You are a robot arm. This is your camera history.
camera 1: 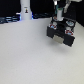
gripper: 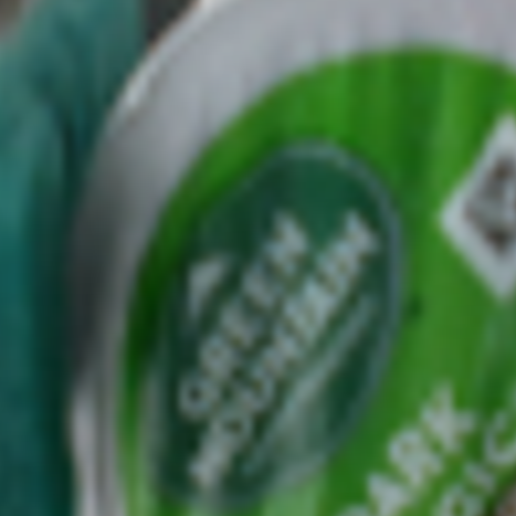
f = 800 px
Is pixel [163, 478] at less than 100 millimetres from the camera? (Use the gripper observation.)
nope
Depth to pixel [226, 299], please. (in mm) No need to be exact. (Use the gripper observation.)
approx. 122 millimetres
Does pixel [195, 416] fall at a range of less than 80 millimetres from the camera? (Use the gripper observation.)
nope
